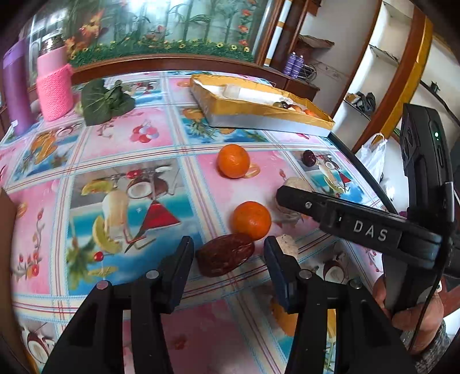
Q1. In the OpenGL convention, where the camera looks down the negative z axis, which object has the more negative z value, the purple flask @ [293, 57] or the wrinkled dark-red date? Answer in JSON.
A1. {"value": "the purple flask"}

Q2. Suppose a lens blur is added that grows stronger with distance from the camera. Which of the purple flask or the wrinkled dark-red date would be less blurred? Answer in JSON.
A2. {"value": "the wrinkled dark-red date"}

Q3. Would the wrinkled dark-red date have a bigger row number than the purple flask in an image array where row 0 is the top? Answer in JSON.
A3. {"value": "yes"}

Q4. If each object's y is its pixel distance from the top edge of the image, which is farther from zero, the purple flask or the wrinkled dark-red date? Answer in JSON.
A4. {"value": "the wrinkled dark-red date"}

